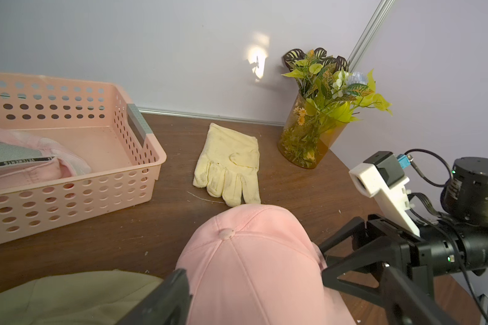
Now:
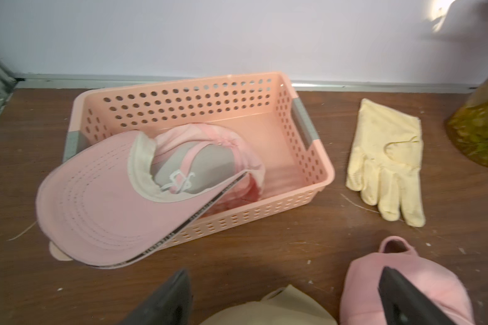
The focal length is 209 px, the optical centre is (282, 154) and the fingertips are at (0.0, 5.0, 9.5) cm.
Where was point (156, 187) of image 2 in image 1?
out of view
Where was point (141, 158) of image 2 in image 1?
out of view
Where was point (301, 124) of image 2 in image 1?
[136, 124]
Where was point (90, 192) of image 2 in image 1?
out of view
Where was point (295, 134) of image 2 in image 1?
[132, 138]
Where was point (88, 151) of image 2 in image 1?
out of view
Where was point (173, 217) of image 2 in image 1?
out of view
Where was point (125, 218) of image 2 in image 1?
out of view
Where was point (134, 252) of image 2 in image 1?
out of view
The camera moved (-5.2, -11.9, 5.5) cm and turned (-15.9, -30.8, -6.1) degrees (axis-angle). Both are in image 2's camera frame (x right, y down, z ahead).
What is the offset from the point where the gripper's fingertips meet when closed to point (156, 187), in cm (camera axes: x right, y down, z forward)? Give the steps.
Match in image 1: out of view, so can't triangulate
Depth ≈ 25.6 cm
Right of the camera ≈ -15.3 cm
Down from the camera ≈ 3.7 cm
From the fingertips = (right, down, depth) - fingertips = (-15.3, 3.7, 25.6) - (0.0, 5.0, 9.5) = (-15.3, -1.3, 16.1) cm
Between the fingers? no
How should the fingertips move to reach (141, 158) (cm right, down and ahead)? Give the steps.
Match in image 1: out of view, so can't triangulate
Depth ≈ 26.5 cm
Right of the camera ≈ -17.9 cm
Down from the camera ≈ 0.3 cm
From the fingertips = (right, down, depth) - fingertips = (-17.9, 0.3, 26.5) - (0.0, 5.0, 9.5) = (-17.9, -4.7, 17.0) cm
Between the fingers? no
